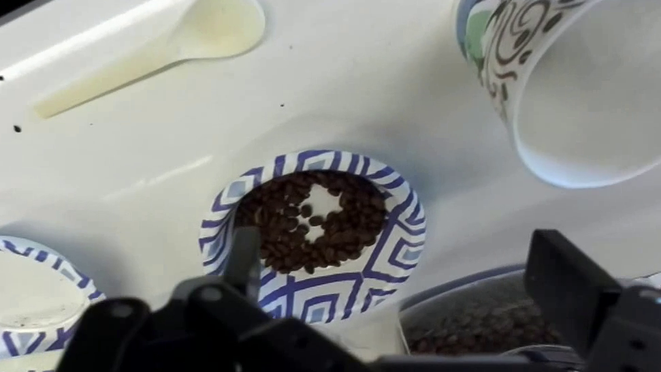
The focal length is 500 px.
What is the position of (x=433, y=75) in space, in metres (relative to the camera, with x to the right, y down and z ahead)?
(0.062, -0.067, 0.309)

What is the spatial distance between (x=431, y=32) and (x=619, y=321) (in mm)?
222

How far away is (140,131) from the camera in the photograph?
0.302 metres

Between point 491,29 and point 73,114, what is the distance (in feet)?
0.772

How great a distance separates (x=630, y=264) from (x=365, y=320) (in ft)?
0.733

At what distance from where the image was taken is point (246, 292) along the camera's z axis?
4.92 inches

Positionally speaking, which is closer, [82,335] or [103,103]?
[82,335]

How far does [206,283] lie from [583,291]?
0.315ft

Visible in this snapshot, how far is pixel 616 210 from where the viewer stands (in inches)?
15.48

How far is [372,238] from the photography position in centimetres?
36.5

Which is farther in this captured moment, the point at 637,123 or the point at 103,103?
the point at 103,103

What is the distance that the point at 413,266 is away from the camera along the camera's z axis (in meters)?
0.349

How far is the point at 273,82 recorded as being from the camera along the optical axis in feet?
0.974

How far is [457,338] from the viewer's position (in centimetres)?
33.9

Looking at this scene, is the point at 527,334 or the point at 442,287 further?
the point at 442,287

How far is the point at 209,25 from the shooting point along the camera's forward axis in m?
0.272

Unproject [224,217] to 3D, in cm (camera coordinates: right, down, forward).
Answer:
(-6.6, 1.9, 30.6)

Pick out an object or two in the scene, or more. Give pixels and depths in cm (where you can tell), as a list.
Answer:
- pale spoon (218, 24): 27.2 cm
- blue-and-white patterned paper bowl (334, 296): 37.3 cm
- patterned paper cup (620, 78)
